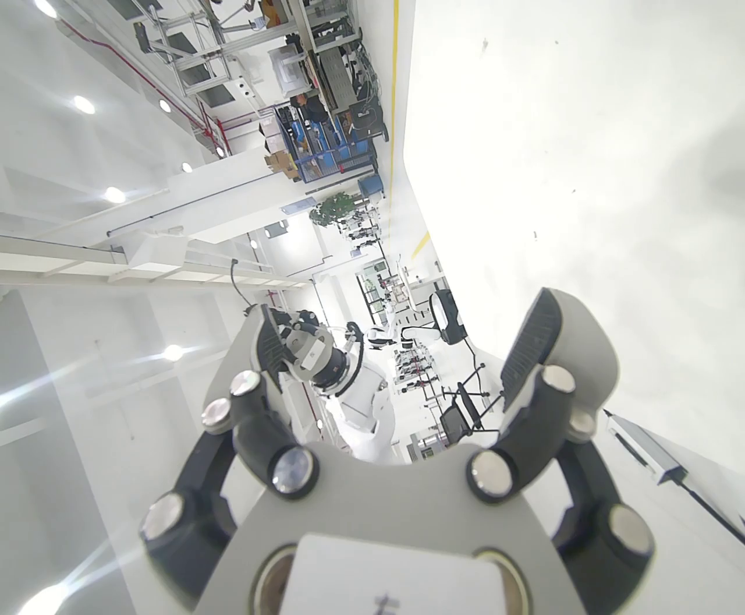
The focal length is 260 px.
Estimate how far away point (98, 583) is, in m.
3.043
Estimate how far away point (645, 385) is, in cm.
22.1
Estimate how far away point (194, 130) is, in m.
6.303
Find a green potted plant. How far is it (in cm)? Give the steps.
Location: (337, 205)
Endpoints: (313, 222), (351, 197)
Apparent size = √((351 − 313)² + (222 − 197)²) = 45 px
True size ≈ 112.4 cm
Depth = focal length × true size / apparent size = 260 × 112.4 / 45 = 649.4 cm
